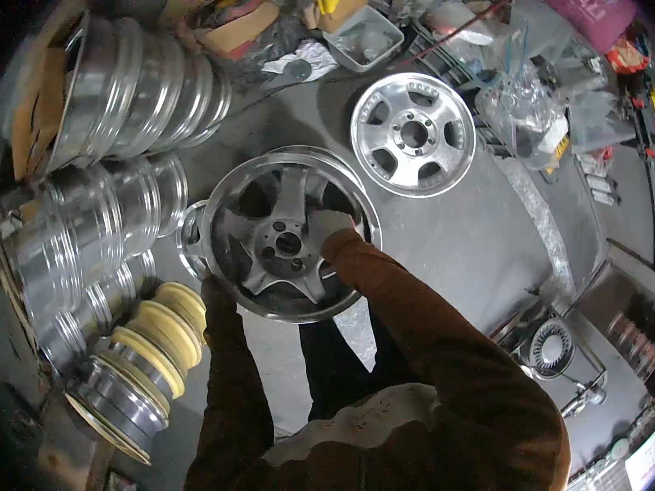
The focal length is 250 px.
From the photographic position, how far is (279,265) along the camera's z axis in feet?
1.90

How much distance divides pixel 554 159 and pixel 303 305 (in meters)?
1.23

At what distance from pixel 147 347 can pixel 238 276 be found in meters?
0.59

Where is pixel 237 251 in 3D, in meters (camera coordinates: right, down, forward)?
(-0.241, 0.015, 0.644)

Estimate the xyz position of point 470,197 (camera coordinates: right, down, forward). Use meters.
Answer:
(0.640, -0.221, 0.980)

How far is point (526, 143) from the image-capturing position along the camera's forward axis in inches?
27.35

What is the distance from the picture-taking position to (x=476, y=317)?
117.8 centimetres

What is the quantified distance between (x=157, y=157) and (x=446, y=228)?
136.0 centimetres

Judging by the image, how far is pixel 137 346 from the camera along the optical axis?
71.4 centimetres

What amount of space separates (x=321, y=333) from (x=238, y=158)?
801mm

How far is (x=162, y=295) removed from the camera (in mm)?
1110

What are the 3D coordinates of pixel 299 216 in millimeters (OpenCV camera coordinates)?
(-57, -59, 504)

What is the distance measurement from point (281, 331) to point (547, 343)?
1520mm

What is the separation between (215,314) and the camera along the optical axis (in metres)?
0.49

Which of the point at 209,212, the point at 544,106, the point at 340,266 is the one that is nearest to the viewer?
the point at 340,266

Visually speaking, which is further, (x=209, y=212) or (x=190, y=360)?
(x=190, y=360)

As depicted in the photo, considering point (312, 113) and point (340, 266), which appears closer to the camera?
point (340, 266)

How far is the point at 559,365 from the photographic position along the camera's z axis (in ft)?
2.58

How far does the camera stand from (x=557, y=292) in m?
1.04

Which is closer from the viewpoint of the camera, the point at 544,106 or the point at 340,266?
the point at 340,266

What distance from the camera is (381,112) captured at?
911mm

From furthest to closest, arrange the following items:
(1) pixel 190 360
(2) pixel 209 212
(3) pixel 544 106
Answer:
(1) pixel 190 360, (3) pixel 544 106, (2) pixel 209 212

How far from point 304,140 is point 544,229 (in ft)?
4.16
